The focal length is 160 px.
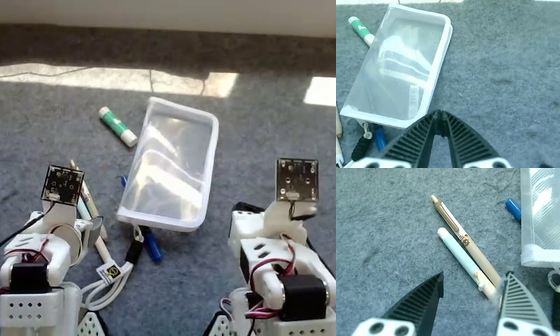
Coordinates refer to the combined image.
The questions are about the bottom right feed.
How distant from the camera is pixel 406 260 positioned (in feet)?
0.617

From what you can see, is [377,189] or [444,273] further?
[377,189]

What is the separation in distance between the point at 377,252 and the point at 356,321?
83 mm

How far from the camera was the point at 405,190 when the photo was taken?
209mm

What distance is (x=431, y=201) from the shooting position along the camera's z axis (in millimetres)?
198

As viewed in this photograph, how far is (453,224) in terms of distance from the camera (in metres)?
0.172

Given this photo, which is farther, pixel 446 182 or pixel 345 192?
pixel 345 192

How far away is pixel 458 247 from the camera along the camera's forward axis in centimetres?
17.0

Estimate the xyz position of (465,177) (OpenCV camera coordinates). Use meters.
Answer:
(0.021, -0.092, 0.196)

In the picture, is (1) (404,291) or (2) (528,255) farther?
(1) (404,291)

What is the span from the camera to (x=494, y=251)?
6.70 inches

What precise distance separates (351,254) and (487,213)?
0.581ft

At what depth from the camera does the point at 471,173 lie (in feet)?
0.641

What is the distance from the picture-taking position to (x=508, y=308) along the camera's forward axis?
0.083 metres

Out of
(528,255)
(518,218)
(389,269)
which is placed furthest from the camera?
(389,269)

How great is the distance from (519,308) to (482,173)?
6.55 inches

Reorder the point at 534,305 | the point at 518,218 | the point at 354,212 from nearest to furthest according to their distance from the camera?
the point at 534,305, the point at 518,218, the point at 354,212

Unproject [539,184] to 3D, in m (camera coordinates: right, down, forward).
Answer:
(0.102, -0.075, 0.175)

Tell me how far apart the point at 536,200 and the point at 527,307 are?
5.31 inches

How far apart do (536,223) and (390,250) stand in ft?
0.550

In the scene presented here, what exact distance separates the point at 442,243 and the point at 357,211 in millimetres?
130

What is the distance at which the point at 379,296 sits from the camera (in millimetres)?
185

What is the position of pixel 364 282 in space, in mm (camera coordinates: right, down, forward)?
(-101, 37, 193)
